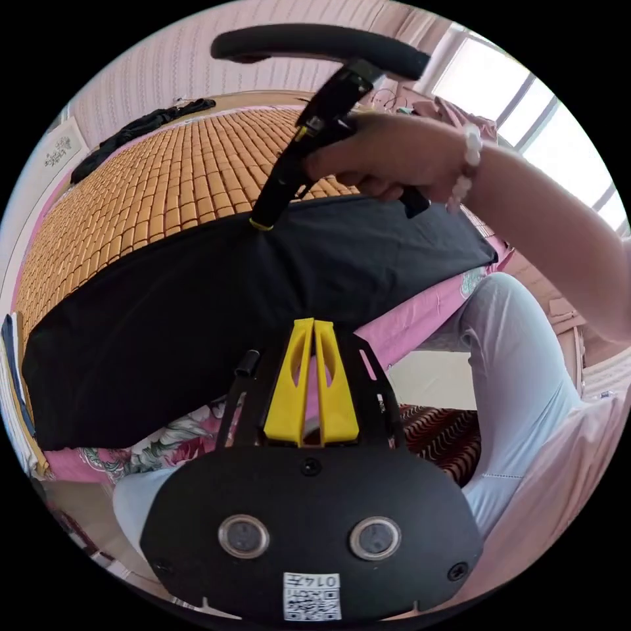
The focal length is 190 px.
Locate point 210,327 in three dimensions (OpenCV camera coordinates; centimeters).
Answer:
(-11.5, 0.7, 18.0)

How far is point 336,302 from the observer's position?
223 mm

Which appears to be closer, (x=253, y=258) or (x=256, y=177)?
(x=253, y=258)

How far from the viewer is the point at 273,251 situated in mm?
220

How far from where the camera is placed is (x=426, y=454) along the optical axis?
0.292 meters

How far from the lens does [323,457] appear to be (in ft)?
0.159

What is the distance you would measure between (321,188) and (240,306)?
28.4cm

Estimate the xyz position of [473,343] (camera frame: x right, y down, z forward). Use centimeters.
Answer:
(37.2, 5.3, 34.9)

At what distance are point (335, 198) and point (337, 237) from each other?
0.095 metres

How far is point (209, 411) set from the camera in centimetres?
16.9

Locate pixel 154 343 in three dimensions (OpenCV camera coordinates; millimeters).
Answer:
(-183, 25, 159)

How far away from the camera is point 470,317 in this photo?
387 millimetres

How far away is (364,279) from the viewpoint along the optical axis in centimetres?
24.0

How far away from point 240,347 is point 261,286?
0.234 feet

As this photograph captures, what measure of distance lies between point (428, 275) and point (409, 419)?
0.437 m

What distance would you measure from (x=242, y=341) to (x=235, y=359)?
0.066 ft

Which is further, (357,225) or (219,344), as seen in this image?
(357,225)

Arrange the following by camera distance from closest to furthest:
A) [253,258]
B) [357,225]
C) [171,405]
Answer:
[171,405], [253,258], [357,225]

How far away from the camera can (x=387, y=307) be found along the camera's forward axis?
248 millimetres

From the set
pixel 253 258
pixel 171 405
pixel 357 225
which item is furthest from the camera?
pixel 357 225

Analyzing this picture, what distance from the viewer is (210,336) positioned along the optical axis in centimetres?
17.7

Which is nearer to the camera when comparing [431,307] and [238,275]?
[238,275]

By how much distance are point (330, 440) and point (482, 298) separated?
0.523 meters
